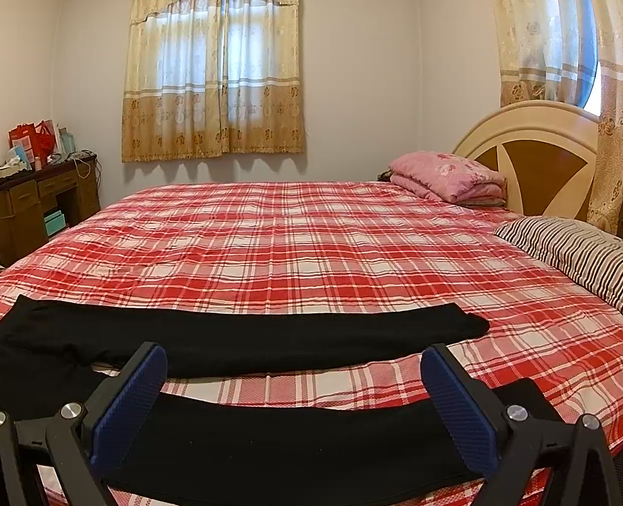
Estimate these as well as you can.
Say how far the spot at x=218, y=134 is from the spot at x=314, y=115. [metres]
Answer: 0.73 metres.
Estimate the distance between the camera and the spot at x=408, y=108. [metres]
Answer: 2.18 metres.
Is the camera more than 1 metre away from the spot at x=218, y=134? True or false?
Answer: True.
